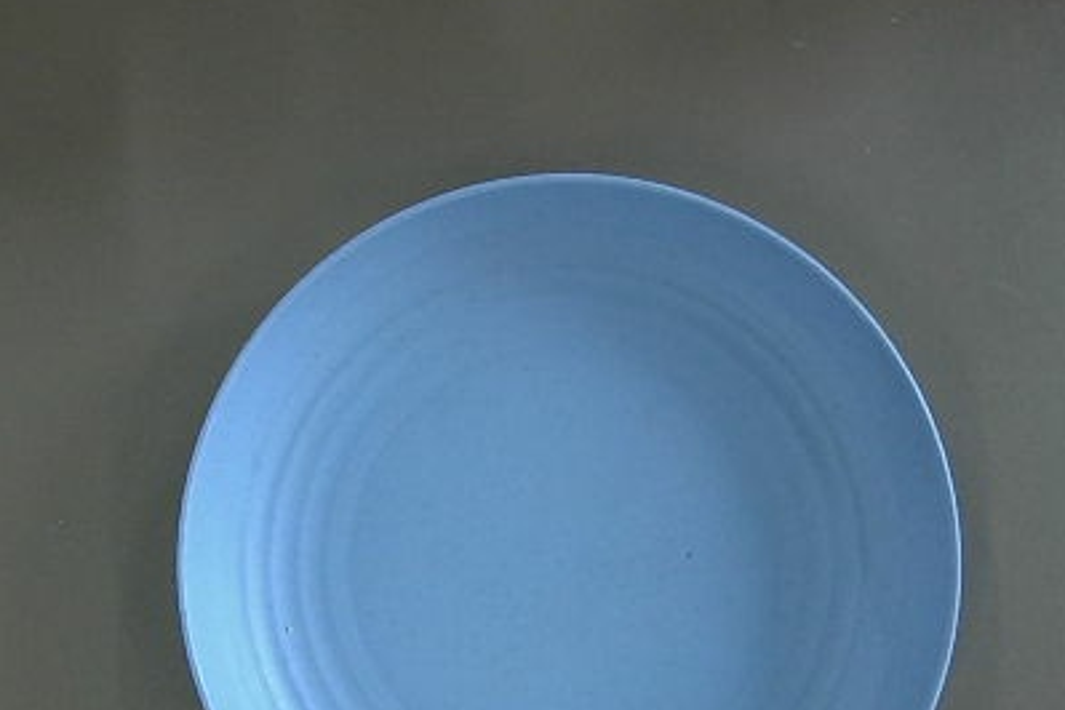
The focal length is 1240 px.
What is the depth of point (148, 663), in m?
0.379
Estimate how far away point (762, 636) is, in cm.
38.0
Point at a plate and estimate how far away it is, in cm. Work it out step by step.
Position in the image: (569, 561)
Opposite edges: (177, 565), (962, 565)
Size in the image = 962 - 177 = 785 px
Physical size ≈ 22.8 cm
Distance = focal length · physical size / size in the image = 1240 · 22.8 / 785 = 36.0 cm
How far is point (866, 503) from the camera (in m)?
0.376
